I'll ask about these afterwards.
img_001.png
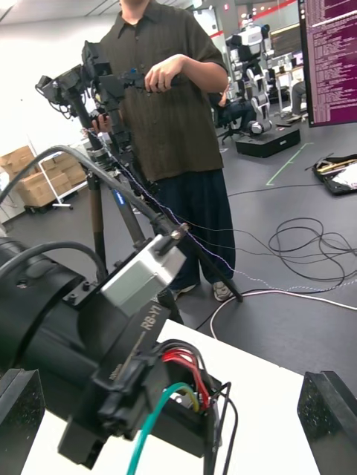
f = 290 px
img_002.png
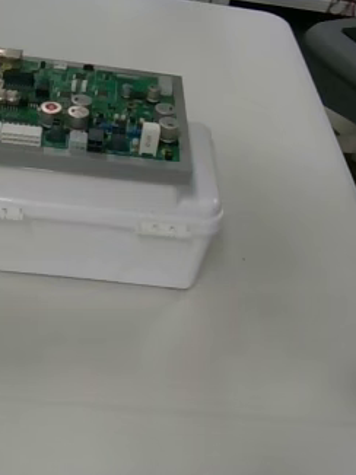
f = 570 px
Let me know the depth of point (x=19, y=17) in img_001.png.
4.276 metres.
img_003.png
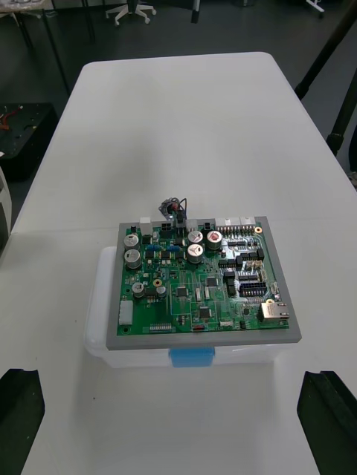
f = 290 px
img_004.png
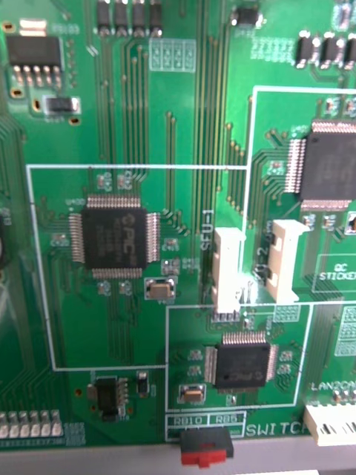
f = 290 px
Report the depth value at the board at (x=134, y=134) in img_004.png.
0.041 metres.
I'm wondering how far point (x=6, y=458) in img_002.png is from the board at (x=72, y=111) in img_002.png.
0.283 metres.
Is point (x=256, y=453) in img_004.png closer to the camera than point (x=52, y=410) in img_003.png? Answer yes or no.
Yes.
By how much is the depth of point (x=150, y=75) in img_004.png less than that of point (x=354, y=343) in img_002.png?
0.531 metres.
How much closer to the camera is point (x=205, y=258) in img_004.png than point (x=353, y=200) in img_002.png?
0.711 metres.
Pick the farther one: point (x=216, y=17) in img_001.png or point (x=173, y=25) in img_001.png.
Point (x=216, y=17) in img_001.png.
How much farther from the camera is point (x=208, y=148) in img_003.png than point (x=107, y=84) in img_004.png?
0.688 metres.
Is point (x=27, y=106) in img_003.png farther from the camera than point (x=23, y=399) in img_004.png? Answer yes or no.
Yes.
